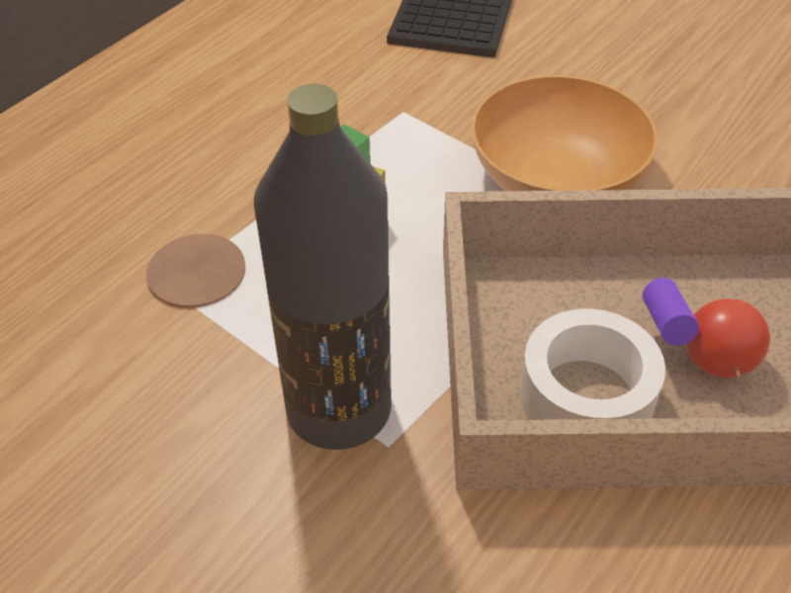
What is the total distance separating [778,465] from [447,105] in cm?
53.8

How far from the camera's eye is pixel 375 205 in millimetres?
628

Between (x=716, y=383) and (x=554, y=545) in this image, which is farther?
(x=716, y=383)

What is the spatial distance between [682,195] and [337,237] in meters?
0.395

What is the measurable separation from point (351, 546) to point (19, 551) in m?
0.247

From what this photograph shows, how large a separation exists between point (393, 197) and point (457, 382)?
0.994 feet

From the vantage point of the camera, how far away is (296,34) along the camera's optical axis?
118.5cm

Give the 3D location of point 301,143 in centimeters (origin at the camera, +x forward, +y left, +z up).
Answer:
(59.5, 5.7, 9.2)

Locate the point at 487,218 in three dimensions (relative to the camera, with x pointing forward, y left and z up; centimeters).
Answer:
(88.9, -8.3, 7.0)

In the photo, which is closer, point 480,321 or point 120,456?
point 120,456

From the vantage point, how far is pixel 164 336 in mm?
869

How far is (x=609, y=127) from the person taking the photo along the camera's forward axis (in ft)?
3.343

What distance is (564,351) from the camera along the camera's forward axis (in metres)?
0.827

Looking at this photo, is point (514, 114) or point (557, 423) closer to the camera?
point (557, 423)

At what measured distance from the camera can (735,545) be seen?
0.731 m

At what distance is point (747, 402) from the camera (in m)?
0.813

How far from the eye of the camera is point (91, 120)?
3.530 ft
